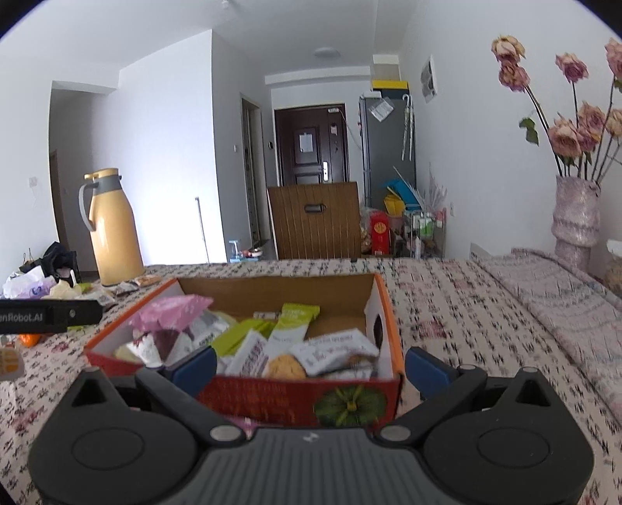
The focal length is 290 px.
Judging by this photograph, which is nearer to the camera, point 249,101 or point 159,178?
point 159,178

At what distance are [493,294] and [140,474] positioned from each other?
551 mm

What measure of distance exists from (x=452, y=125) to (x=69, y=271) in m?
3.057

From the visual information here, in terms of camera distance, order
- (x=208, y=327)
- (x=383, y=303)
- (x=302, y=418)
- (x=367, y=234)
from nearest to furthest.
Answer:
(x=302, y=418) → (x=383, y=303) → (x=208, y=327) → (x=367, y=234)

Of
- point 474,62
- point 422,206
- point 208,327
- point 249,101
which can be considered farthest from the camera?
point 249,101

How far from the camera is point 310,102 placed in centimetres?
407.2

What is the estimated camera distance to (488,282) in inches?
20.03

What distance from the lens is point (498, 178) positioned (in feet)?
3.354

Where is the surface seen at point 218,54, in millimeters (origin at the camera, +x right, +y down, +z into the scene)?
(-993, -2406, 2258)

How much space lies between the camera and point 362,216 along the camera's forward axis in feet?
6.574

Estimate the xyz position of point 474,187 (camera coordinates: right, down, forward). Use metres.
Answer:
(0.870, -0.500, 1.319)

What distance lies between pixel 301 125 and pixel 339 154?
80.4 cm

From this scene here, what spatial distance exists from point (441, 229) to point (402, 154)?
1232 millimetres

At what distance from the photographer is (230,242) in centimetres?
298.0

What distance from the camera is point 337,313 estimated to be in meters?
0.430

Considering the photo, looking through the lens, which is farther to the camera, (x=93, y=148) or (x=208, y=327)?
(x=93, y=148)

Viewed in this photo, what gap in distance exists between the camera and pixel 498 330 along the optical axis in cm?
35.0

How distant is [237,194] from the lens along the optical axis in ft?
10.400

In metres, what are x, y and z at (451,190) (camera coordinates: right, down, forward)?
(0.923, -0.599, 1.690)

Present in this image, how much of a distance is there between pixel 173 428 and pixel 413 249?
2.147 metres

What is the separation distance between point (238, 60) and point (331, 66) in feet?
4.989

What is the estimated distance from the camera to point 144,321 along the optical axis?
0.294m
